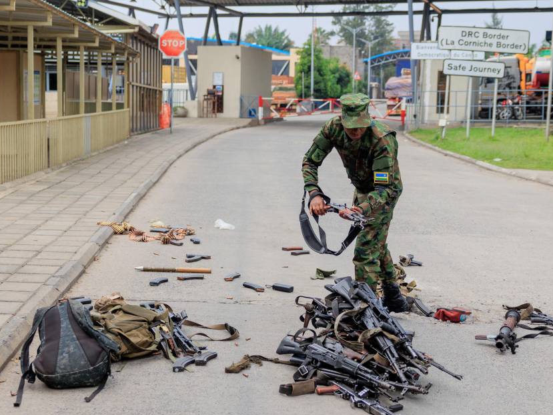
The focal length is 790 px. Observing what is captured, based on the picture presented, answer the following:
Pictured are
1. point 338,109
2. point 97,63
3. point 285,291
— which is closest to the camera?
point 285,291

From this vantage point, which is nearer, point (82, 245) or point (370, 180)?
point (370, 180)

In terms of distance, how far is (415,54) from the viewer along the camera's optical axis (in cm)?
3136

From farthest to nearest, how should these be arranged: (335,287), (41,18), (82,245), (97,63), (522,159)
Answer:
(97,63)
(522,159)
(41,18)
(82,245)
(335,287)

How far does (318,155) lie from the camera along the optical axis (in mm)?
6340

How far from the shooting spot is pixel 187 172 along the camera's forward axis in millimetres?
17135

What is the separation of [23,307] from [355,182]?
9.08 ft

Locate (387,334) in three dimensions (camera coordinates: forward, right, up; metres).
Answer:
(4.92, 0.70, -0.80)

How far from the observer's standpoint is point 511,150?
23.1 m

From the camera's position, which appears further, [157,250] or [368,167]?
[157,250]

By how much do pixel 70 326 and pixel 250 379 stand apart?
115 centimetres

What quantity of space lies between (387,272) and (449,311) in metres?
0.60

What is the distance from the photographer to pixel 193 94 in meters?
41.4

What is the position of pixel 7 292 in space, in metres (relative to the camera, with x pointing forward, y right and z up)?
(6.57, -2.20, -0.70)

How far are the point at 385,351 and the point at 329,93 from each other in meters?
69.5

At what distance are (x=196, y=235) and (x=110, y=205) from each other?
85.9 inches

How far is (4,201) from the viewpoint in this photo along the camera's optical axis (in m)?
11.7

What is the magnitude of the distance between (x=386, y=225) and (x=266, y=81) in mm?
39600

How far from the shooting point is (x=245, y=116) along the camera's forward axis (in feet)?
135

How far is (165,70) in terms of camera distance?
67.0 m

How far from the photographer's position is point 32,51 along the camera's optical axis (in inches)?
587

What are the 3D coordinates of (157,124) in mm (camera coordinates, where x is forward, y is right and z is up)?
(30890, -4622, 3222)

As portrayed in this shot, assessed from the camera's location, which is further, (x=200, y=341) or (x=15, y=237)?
(x=15, y=237)
